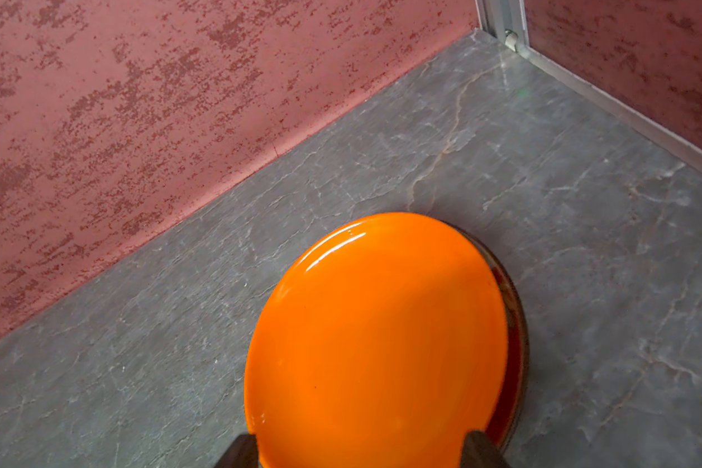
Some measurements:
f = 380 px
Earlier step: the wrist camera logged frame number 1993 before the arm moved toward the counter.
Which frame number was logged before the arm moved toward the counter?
Frame 1993

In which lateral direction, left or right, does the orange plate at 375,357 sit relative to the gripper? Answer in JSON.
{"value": "right"}

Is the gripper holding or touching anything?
The dark fingertips are at the edges of the top plate, but it isn't clear whether they are gripping it.

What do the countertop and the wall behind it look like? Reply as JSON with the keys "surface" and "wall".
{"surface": "grey with marble-like veins", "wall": "pinkish red with darker mottled patches"}

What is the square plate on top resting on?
The top plate is round, not square; it rests on another dish.

